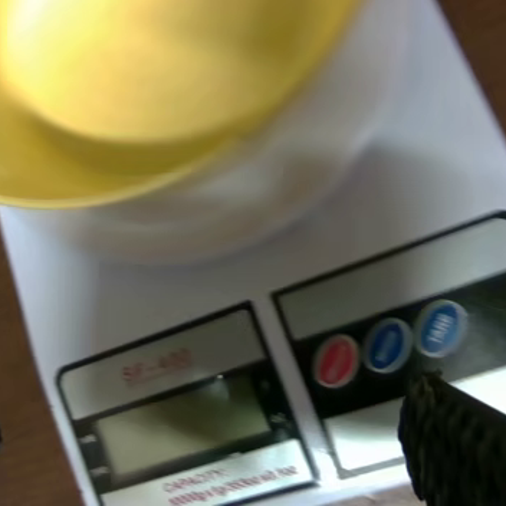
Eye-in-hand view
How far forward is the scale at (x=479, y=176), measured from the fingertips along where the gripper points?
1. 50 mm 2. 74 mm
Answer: 1
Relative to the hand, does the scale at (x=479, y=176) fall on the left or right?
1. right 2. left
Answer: 1
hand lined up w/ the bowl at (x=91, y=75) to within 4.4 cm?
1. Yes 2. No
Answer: 2
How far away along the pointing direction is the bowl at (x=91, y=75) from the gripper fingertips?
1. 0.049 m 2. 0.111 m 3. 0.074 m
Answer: 3
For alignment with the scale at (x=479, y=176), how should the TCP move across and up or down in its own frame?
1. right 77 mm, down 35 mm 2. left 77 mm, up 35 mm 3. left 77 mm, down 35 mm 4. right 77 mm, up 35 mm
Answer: 4
